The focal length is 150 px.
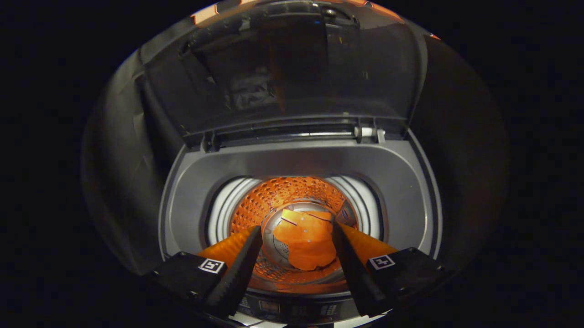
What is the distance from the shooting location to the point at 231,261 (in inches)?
2.97

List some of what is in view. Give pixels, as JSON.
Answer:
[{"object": "lid", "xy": [282, 82]}, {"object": "washer", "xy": [182, 214]}, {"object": "cloth", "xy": [305, 244]}, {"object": "drum", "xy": [292, 200]}]
